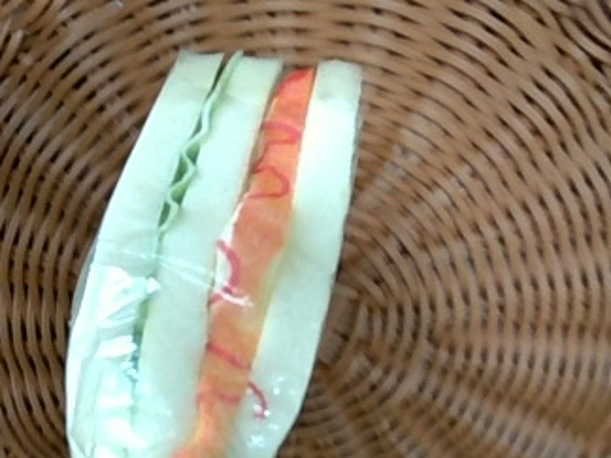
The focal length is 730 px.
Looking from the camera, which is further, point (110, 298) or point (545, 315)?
point (545, 315)

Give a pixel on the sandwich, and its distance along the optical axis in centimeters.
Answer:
(227, 294), 14.8 centimeters

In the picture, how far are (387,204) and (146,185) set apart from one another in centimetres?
8.3

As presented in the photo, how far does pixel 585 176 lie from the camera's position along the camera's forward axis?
8.57 inches

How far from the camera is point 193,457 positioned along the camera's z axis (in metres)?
0.133

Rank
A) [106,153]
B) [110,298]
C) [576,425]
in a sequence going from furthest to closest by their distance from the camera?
1. [576,425]
2. [106,153]
3. [110,298]

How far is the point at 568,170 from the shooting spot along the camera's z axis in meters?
0.216

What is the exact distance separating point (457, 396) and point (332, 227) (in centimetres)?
9.3

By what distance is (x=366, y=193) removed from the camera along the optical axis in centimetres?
21.6

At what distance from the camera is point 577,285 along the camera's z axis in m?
0.221

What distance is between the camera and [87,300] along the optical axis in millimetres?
144

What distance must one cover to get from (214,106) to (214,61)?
16 mm

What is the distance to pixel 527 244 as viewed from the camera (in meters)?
0.219

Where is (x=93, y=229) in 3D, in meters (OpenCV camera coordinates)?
(-0.063, 0.000, 0.212)

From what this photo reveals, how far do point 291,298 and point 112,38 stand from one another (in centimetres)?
10.0

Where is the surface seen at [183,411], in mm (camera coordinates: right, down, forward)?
(-23, 35, 135)

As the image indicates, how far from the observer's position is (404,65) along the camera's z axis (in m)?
0.209

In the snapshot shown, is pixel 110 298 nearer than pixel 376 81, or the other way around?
pixel 110 298
